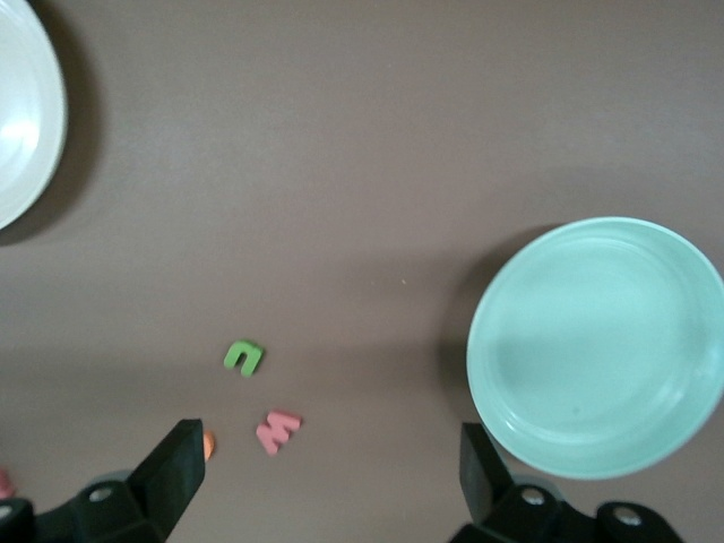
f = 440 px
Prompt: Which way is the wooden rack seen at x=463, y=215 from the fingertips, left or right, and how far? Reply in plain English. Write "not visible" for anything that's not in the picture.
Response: not visible

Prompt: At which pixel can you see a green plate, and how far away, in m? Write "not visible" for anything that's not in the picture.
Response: x=596, y=345, 0.337 m

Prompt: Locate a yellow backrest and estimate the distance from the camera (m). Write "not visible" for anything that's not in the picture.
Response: not visible

